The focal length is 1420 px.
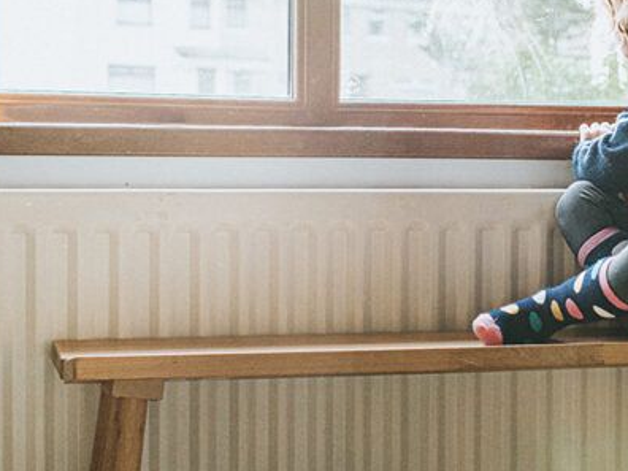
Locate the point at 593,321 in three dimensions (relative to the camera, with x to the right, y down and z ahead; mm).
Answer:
(420, 129, 2105)

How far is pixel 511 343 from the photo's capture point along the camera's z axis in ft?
6.70

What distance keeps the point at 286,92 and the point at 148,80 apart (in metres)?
0.24

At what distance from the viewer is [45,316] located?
220 centimetres

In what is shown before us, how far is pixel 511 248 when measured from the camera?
2.37 meters

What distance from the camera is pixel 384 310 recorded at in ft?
7.65

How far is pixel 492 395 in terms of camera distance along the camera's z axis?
2.37 metres

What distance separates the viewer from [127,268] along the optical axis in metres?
2.23

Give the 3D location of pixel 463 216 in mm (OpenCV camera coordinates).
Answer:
(249, -32, 2354)

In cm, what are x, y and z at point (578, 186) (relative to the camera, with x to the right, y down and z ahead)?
(43, -8, 231)

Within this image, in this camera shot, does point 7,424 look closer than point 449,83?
Yes

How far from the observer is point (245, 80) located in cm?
251

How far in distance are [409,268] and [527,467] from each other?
0.39m

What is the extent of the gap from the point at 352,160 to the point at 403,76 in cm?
22

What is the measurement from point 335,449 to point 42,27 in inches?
33.8

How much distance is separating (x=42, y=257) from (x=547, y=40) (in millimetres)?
1041

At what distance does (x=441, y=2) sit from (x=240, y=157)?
506 mm

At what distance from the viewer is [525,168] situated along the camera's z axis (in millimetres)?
2530

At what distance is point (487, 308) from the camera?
236 centimetres

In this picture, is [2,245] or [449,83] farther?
[449,83]
